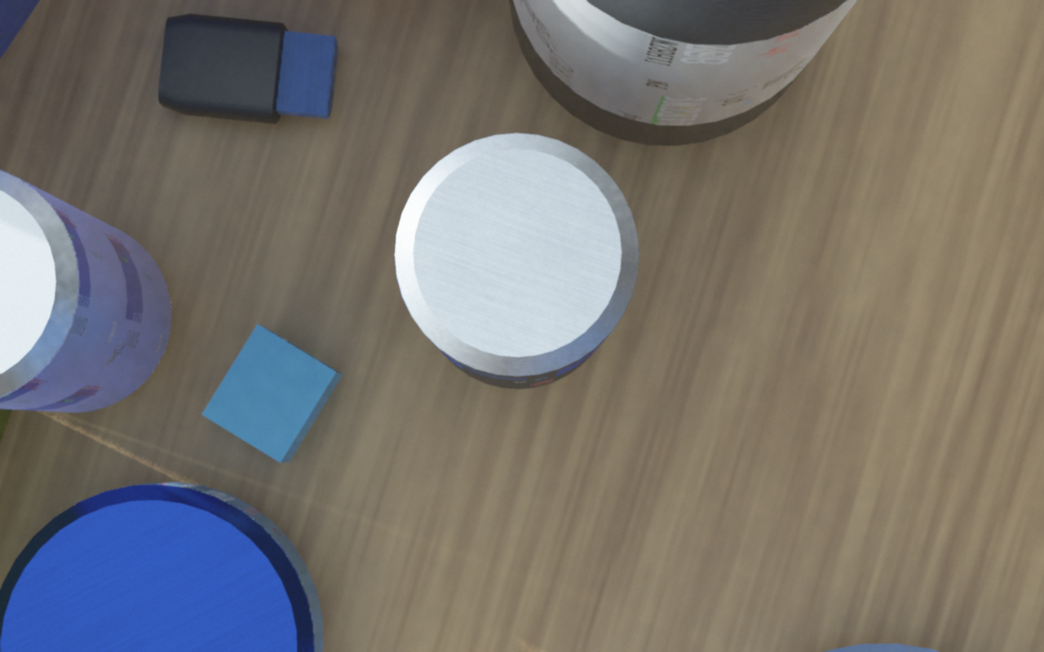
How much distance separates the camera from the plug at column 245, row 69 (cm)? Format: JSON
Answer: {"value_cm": 58.6}
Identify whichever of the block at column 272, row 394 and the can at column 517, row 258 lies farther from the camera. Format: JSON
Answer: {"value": "block"}
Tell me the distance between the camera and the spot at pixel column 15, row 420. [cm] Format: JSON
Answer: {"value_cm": 59.7}
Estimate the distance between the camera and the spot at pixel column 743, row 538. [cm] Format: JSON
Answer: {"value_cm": 59.6}
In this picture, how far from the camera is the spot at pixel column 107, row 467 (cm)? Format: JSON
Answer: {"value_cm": 59.6}
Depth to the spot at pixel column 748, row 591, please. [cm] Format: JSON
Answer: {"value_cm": 59.5}
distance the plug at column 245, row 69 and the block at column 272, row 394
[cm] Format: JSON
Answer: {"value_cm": 8.9}
